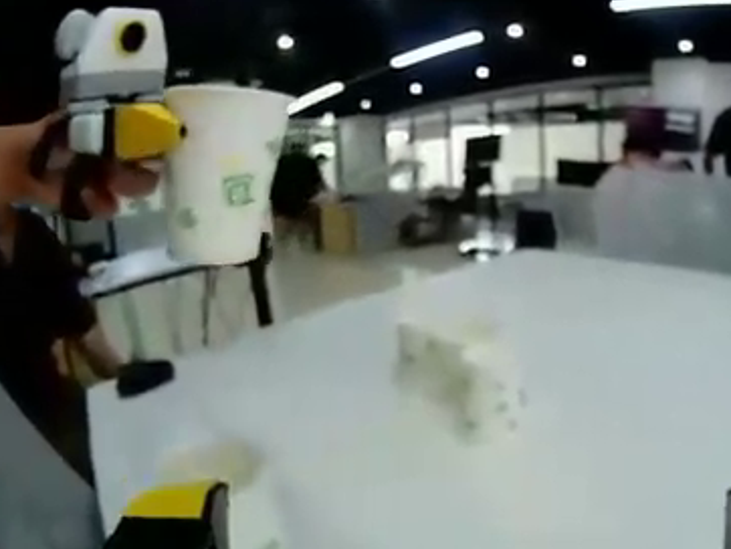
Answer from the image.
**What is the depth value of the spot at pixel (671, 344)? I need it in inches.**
Roughly 18.7 inches from the viewpoint.

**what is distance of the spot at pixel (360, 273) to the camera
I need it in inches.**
About 183.6 inches from the camera.

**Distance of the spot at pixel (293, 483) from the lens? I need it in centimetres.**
I'd estimate 33.3 centimetres.

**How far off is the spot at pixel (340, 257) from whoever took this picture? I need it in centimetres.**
It's 556.1 centimetres away.

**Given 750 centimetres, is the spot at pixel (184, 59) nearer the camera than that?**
yes

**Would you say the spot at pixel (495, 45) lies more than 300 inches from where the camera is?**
no

